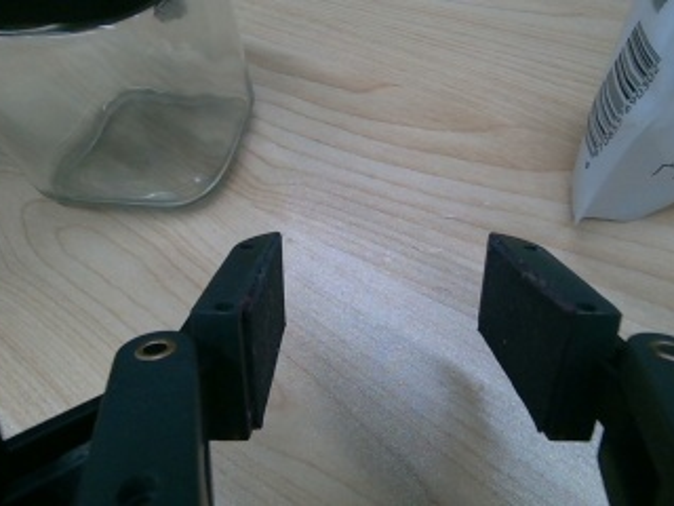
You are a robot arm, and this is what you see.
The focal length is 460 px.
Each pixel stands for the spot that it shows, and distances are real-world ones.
As the crow flies, pixel (262,127) to pixel (57,180) is 3.1 inches.
The straight-line distance between pixel (190,216) and pixel (28,338) is 2.3 inches.
The camera's distance to pixel (264,119) is greater than its distance to pixel (190,216) by 1.2 inches.
The distance separating pixel (474,403) and pixel (468,279) is roughly 1.5 inches.
Between pixel (57,180) and pixel (468,279), the one lying at greater depth is pixel (57,180).
Relative to the camera, pixel (262,127) sits at a depth of 7.2 inches.
